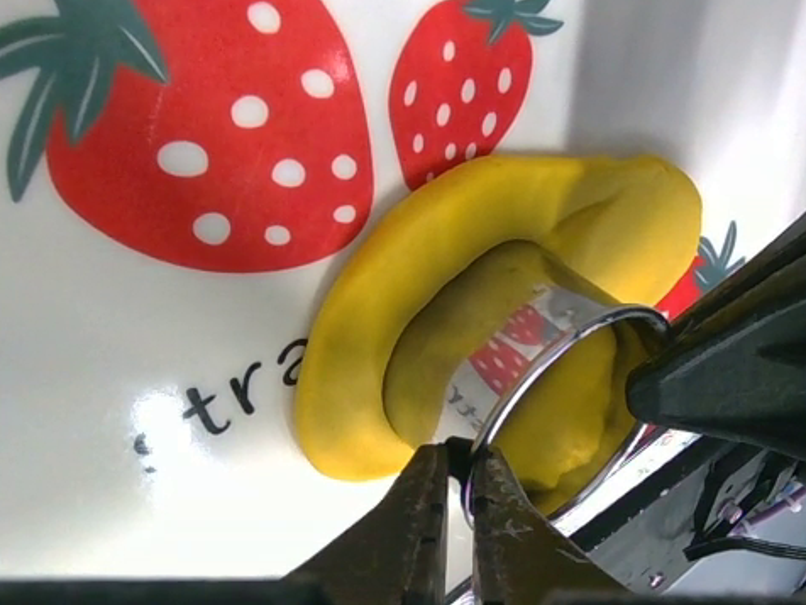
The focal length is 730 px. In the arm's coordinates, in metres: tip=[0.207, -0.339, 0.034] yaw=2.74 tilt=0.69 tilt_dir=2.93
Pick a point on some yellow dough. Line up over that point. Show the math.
Yellow dough: at (608, 212)
Going straight down, the gripper lands at: (414, 417)
Error right in the picture ≈ 0.063 m
Error up in the picture ≈ 0.023 m
Picture right, in the arm's axes = (cos(yaw), sin(yaw)) = (cos(2.74), sin(2.74)) = (-0.920, 0.391)
Picture up, in the arm's axes = (-sin(yaw), cos(yaw)) = (-0.391, -0.920)
Move = error right × picture right + error up × picture up = 0.063 × (-0.920, 0.391) + 0.023 × (-0.391, -0.920) = (-0.067, 0.003) m
Target = tip + move = (0.207, -0.339) + (-0.067, 0.003) = (0.140, -0.336) m
Distance to move = √((-0.067)² + 0.003²) = 0.067 m
Lined up already (within 0.02 m)? 0.067 ≥ 0.02, so no
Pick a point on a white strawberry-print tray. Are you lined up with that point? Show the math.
White strawberry-print tray: at (85, 144)
Going straight down, the gripper lands at: (414, 417)
Error right in the picture ≈ -0.042 m
Error up in the picture ≈ 0.071 m
Picture right, in the arm's axes = (cos(yaw), sin(yaw)) = (cos(2.74), sin(2.74)) = (-0.920, 0.391)
Picture up, in the arm's axes = (-sin(yaw), cos(yaw)) = (-0.391, -0.920)
Move = error right × picture right + error up × picture up = -0.042 × (-0.920, 0.391) + 0.071 × (-0.391, -0.920) = (0.011, -0.082) m
Target = tip + move = (0.207, -0.339) + (0.011, -0.082) = (0.218, -0.421) m
Distance to move = √(0.011² + (-0.082)²) = 0.083 m
Lined up (within 0.02 m)? 0.083 ≥ 0.02, so no
